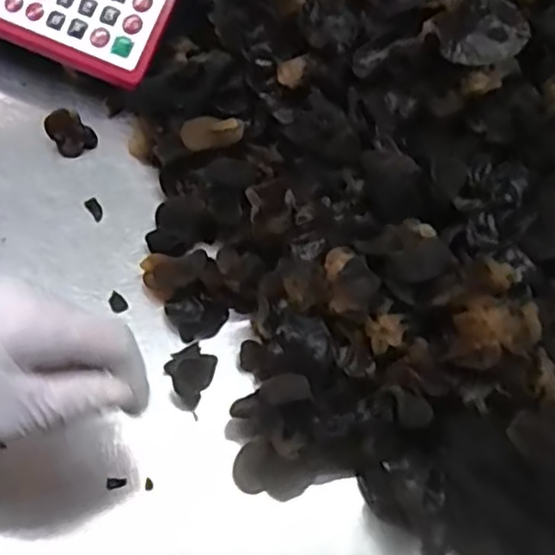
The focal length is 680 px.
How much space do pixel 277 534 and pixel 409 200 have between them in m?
0.20

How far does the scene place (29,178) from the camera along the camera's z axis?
444 millimetres

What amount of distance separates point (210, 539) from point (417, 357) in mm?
144

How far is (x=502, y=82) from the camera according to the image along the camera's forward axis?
39.5 centimetres

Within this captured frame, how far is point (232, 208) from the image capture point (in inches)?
17.13

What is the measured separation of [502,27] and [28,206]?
30.5 centimetres

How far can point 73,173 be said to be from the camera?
449mm

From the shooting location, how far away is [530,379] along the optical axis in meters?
0.36

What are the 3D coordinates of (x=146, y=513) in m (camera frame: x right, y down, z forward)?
(-0.071, 0.125, 0.365)

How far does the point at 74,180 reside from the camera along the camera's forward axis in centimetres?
44.7

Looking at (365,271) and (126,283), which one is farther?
(126,283)

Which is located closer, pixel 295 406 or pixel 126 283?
pixel 295 406

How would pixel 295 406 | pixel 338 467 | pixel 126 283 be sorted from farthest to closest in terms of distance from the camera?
pixel 126 283, pixel 338 467, pixel 295 406

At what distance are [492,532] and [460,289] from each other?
123 millimetres

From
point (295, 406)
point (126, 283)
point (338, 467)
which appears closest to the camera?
point (295, 406)

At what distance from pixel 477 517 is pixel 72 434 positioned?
0.21 m

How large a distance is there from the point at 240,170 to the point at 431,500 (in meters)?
0.22

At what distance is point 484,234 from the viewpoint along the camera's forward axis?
395 mm

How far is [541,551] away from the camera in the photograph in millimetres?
365

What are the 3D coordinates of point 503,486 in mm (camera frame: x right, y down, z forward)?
(111, 104, 374)

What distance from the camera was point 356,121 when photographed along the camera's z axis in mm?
432

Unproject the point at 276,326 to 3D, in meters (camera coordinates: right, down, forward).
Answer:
(-0.002, 0.026, 0.379)

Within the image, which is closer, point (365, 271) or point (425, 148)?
point (365, 271)
